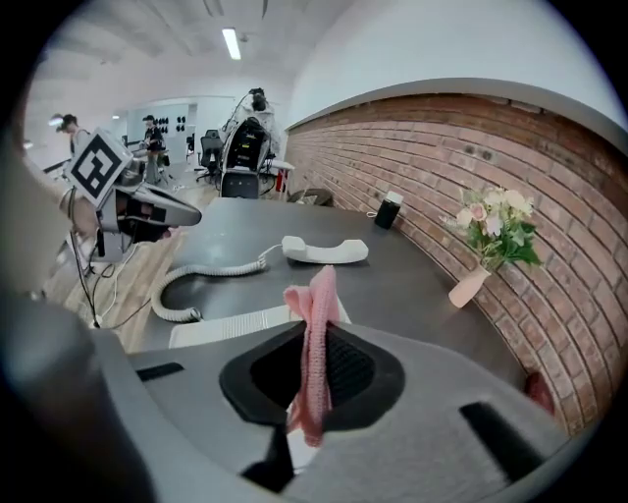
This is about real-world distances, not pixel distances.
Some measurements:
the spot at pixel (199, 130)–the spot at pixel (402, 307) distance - 5.114 m.
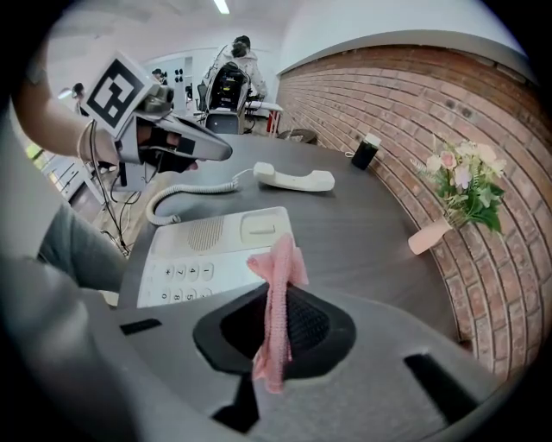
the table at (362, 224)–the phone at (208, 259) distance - 0.333 m.
